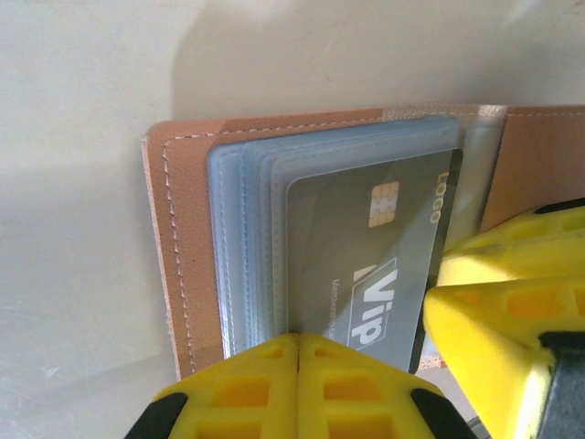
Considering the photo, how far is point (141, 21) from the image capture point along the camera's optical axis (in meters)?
0.063

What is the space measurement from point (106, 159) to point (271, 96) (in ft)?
0.120

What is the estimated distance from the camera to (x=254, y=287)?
0.082 meters

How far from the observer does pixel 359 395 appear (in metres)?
0.072

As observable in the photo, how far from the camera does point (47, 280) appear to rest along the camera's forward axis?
0.072 metres

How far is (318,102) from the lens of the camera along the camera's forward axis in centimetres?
8.6

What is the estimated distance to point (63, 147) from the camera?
0.211ft

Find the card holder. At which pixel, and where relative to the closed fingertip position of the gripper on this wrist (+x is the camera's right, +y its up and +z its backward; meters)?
[182,230], offset (-0.025, 0.033, 0.018)

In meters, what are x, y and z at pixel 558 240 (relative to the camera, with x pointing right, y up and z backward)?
(0.072, -0.006, -0.096)

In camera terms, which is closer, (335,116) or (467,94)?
(335,116)

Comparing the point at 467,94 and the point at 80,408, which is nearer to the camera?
the point at 80,408

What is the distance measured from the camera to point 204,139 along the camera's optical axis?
7.0 cm

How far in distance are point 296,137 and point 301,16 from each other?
0.026 m

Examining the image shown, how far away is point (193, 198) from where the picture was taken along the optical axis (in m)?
0.074

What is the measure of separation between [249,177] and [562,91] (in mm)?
131

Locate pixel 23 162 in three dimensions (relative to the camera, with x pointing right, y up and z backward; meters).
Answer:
(-0.047, 0.010, -0.062)

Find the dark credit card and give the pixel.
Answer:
[366,247]

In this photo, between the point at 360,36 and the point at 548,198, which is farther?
the point at 548,198

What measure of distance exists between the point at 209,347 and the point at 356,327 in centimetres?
4.1
